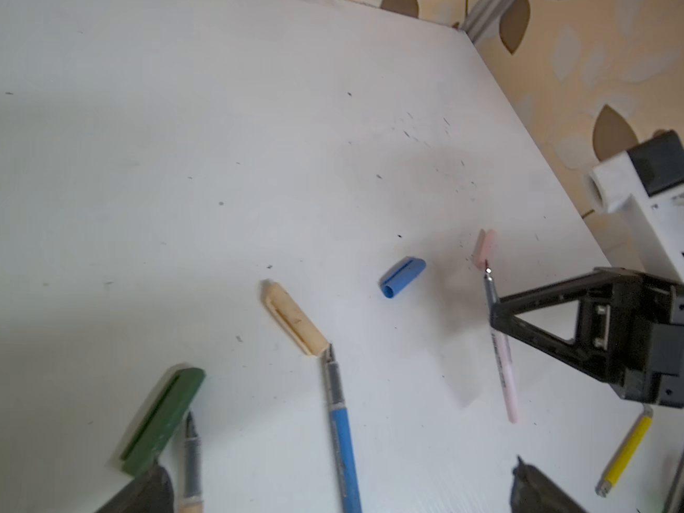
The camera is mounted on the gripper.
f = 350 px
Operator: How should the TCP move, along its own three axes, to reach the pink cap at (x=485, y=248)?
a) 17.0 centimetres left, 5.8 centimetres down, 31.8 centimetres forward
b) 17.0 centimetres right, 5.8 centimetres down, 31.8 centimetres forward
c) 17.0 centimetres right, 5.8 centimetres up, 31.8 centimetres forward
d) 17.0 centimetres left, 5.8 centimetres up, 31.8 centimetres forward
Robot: b
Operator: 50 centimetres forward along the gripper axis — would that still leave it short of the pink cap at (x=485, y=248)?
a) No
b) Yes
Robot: a
